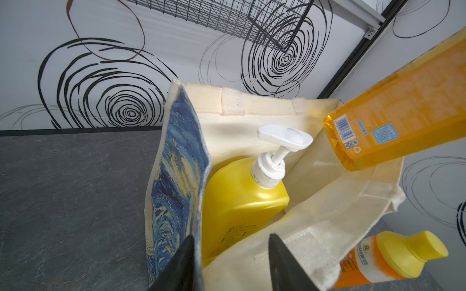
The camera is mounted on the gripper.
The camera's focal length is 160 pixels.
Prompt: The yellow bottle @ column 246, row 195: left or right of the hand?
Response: Right.

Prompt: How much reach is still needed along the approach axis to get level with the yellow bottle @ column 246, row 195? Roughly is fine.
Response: 3in.

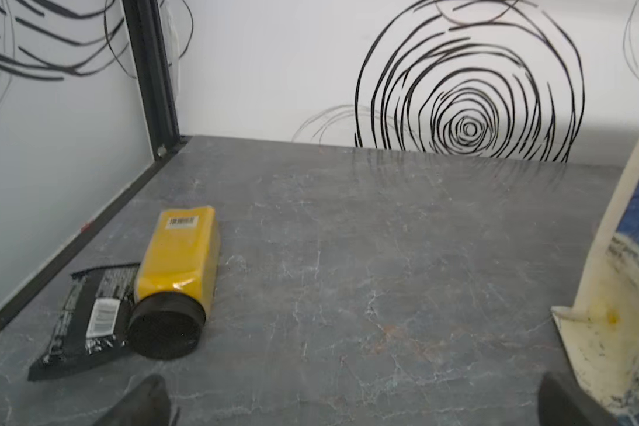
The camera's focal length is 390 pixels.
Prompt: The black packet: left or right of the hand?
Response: Left.

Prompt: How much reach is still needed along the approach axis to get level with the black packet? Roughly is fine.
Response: 4in.

